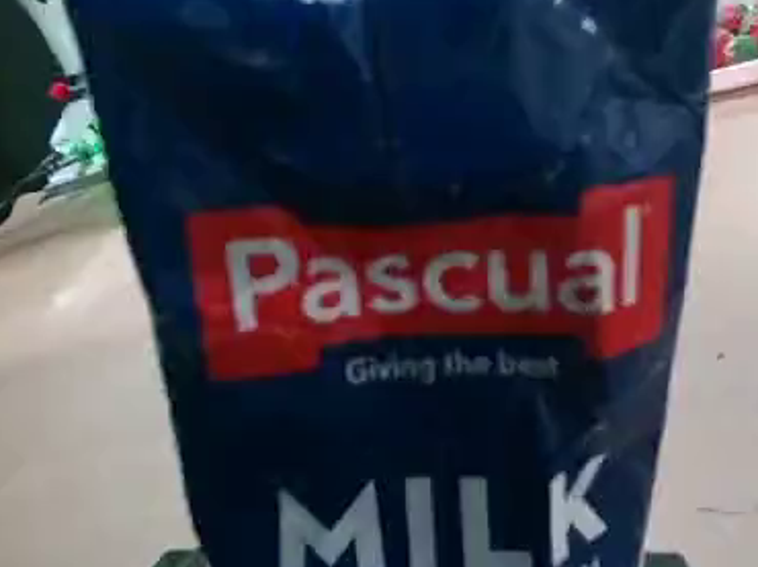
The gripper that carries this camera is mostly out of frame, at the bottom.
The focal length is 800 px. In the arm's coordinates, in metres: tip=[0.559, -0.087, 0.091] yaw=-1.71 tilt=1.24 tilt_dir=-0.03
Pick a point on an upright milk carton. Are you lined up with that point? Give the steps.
Upright milk carton: at (410, 303)
Where the gripper would land if lowered vertically: below the image
Offset right in the image ≈ 0.025 m
Offset up in the image ≈ -0.034 m, after correcting for the viewing angle (in raw pixels, the point is above the landing spot)
Image right, in the arm's axes = (cos(yaw), sin(yaw)) = (cos(-1.71), sin(-1.71)) = (-0.139, -0.990)
Image up, in the arm's axes = (-sin(yaw), cos(yaw)) = (0.990, -0.139)
Move = offset right × image right + offset up × image up = 0.025 × (-0.139, -0.990) + (-0.034) × (0.990, -0.139) = (-0.037, -0.020) m
Goal = tip + move = (0.559, -0.087) + (-0.037, -0.020) = (0.522, -0.107) m
Distance to move = √((-0.037)² + (-0.020)²) = 0.042 m
Lined up (within 0.02 m)? 0.042 ≥ 0.02, so no
